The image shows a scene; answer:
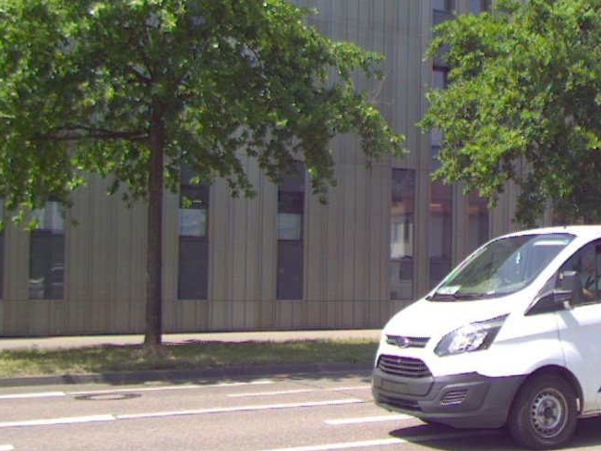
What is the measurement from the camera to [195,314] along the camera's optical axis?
78.5 ft

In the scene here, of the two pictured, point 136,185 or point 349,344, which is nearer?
point 349,344

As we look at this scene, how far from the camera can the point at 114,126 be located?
689 inches

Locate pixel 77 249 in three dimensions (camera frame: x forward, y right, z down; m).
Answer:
(22.94, -5.29, 0.58)

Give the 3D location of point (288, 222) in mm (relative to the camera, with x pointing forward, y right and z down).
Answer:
(25180, -273, -86)

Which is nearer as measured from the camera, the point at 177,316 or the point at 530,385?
the point at 530,385

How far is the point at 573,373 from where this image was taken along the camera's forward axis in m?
7.70

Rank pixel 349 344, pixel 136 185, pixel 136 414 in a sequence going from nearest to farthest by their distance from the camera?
1. pixel 136 414
2. pixel 349 344
3. pixel 136 185

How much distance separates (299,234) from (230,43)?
33.3 ft

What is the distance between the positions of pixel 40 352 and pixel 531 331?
35.9 ft

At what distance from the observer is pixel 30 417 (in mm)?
9705

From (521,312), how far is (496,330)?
312 millimetres

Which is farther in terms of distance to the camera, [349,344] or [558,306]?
[349,344]

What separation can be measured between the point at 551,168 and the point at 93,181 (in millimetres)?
11103

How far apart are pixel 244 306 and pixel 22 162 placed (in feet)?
33.4

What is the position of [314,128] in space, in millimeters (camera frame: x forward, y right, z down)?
(17111, 299, -1717)

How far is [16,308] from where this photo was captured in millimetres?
22330

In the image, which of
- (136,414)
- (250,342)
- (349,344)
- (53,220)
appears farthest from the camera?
(53,220)

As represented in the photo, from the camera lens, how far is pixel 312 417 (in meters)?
9.09

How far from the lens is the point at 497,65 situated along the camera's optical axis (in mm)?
19535

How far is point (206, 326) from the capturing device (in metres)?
23.4

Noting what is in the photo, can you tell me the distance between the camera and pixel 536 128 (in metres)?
21.2

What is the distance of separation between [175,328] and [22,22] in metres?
9.99
